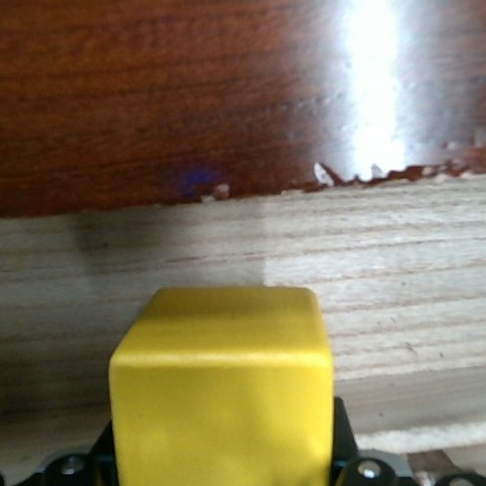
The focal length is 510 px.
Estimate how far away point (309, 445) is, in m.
0.116
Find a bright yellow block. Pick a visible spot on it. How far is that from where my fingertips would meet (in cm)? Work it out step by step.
Where the fingertips would meet: at (237, 424), depth ≈ 16.4 cm
Bright yellow block: at (222, 369), depth ≈ 11.4 cm
Forward = object depth - fingertip depth = 11.4 - 16.4 = -5.0 cm
Right of the fingertips ≈ 0.0 cm
Down from the fingertips ≈ -3.1 cm
Total distance = √(forward² + right² + down²) = √((-5.0)² + 0.0² + (-3.1)²) = 5.9 cm
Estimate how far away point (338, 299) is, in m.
0.201
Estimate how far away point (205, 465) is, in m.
0.117
